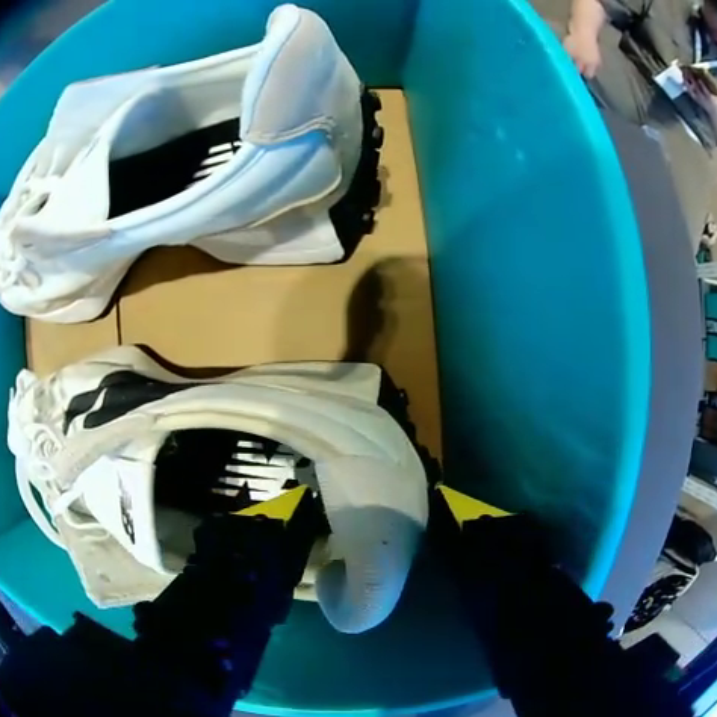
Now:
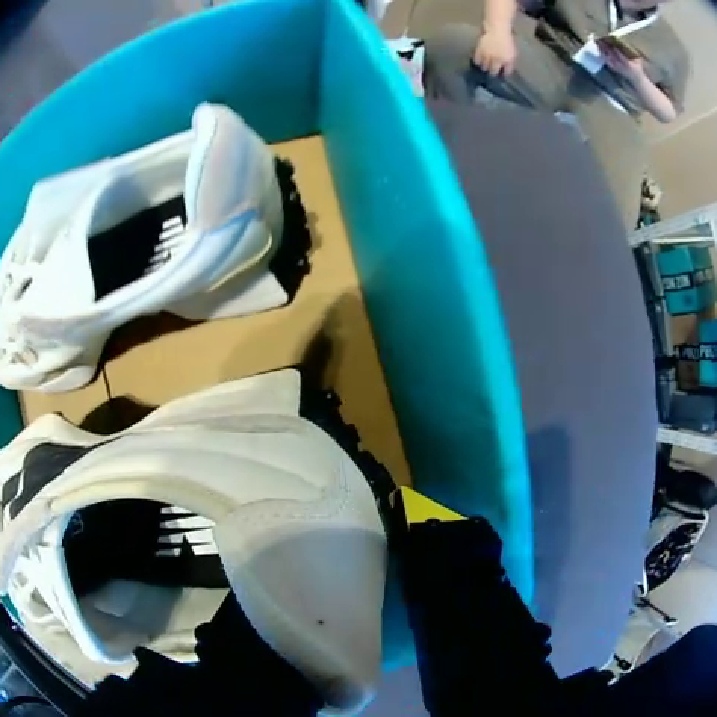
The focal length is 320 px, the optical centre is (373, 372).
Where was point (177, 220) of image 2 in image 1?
[227, 146]
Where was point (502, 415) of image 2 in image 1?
[623, 451]
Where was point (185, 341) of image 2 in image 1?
[215, 287]
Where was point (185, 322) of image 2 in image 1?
[218, 264]
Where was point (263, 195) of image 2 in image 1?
[342, 118]
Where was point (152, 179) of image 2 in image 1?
[203, 96]
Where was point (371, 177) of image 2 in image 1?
[474, 128]
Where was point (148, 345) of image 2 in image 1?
[171, 286]
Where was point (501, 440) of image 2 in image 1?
[611, 482]
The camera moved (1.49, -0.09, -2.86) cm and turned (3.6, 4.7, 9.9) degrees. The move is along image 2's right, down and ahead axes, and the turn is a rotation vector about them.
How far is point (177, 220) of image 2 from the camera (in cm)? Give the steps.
In image 1: (227, 146)
Lens distortion: too large to triangulate
Depth ≈ 14.5 cm
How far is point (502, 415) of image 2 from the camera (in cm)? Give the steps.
In image 1: (623, 451)
Lens distortion: too large to triangulate
Depth ≈ 8.2 cm
